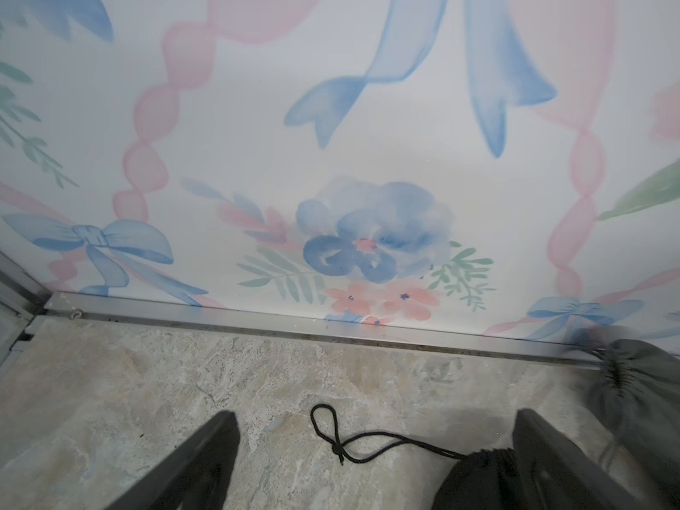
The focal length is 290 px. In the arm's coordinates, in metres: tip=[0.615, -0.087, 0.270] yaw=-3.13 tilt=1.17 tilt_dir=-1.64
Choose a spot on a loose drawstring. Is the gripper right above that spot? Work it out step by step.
Loose drawstring: pixel (337, 446)
Where the gripper would land: (331, 482)
Error right in the picture ≈ 0.003 m
Error up in the picture ≈ 0.028 m
Picture right, in the arm's axes = (cos(yaw), sin(yaw)) = (cos(-3.13), sin(-3.13)) = (-1.000, -0.012)
Picture up, in the arm's axes = (-sin(yaw), cos(yaw)) = (0.012, -1.000)
Move = error right × picture right + error up × picture up = 0.003 × (-1.000, -0.012) + 0.028 × (0.012, -1.000) = (-0.003, -0.028) m
Goal = tip + move = (0.615, -0.087) + (-0.003, -0.028) = (0.612, -0.115) m
Distance to move = √((-0.003)² + (-0.028)²) = 0.028 m
Lined up (within 0.02 m)? 0.028 ≥ 0.02, so no
